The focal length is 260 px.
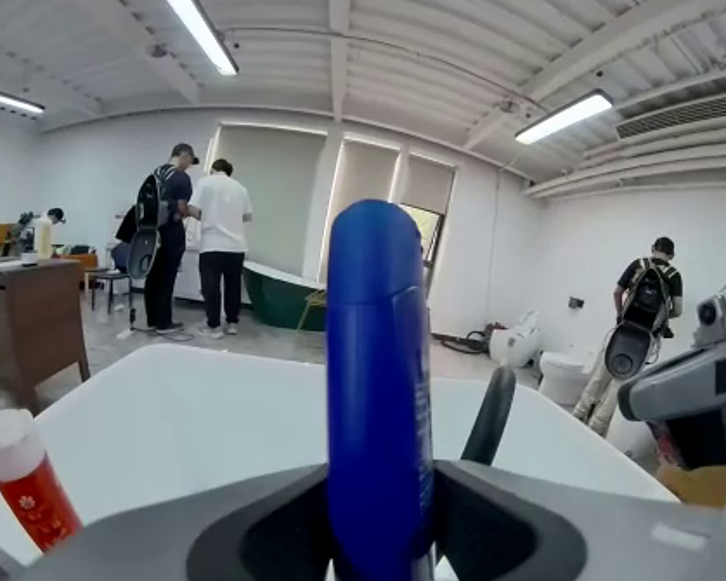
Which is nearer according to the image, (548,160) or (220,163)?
(220,163)

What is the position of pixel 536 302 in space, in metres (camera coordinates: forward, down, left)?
(3.603, 0.110, -2.705)

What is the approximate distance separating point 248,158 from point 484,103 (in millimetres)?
3076

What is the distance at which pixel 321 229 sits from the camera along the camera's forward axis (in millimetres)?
3697

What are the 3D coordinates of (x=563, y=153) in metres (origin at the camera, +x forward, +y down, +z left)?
(2.816, -1.958, -2.587)

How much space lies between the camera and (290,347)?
2.483m

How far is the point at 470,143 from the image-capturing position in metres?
3.161

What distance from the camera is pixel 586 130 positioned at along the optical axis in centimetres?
220.8

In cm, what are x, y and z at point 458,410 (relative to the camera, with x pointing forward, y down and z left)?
(80.4, 41.1, -33.0)

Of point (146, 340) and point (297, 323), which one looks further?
point (297, 323)

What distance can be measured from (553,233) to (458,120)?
218.8 cm

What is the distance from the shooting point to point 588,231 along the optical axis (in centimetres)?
282.7

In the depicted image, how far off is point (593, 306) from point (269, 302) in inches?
155.49

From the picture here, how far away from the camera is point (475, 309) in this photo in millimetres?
3917

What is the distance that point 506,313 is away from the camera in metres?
3.933

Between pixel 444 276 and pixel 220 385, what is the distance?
355.5 centimetres

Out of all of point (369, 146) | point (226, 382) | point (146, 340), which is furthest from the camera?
point (369, 146)

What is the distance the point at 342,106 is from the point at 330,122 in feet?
1.192

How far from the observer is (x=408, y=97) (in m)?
2.874

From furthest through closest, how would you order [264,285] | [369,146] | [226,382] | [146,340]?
1. [369,146]
2. [264,285]
3. [146,340]
4. [226,382]

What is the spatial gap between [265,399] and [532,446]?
3.171ft

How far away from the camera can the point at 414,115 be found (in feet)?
10.556

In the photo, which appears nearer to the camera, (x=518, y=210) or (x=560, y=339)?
(x=560, y=339)
